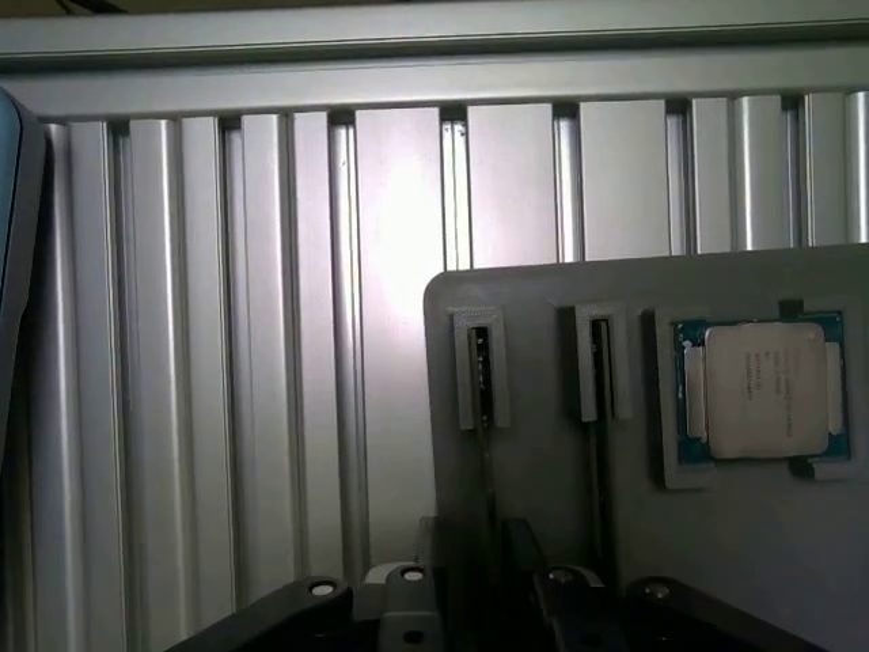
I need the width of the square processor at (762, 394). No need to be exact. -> roughly 5 cm
